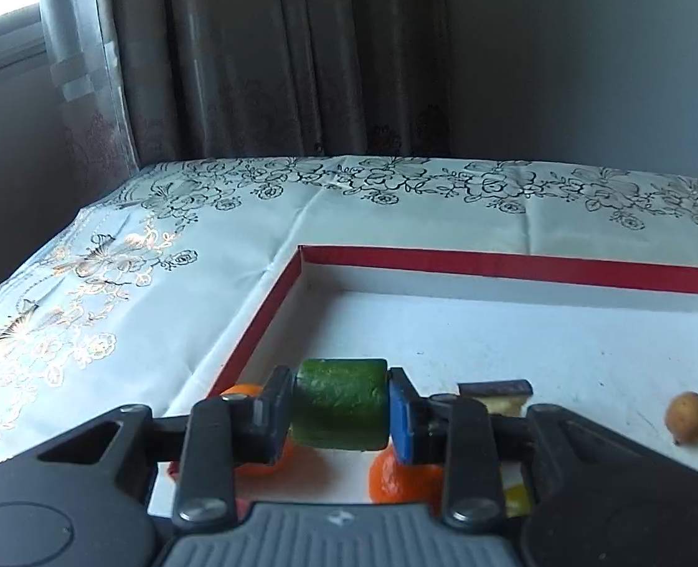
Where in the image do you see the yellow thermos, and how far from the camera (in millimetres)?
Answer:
not visible
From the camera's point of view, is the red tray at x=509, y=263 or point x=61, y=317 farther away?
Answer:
point x=61, y=317
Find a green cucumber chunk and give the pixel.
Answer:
x=339, y=411
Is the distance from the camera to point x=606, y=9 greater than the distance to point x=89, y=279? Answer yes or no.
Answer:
yes
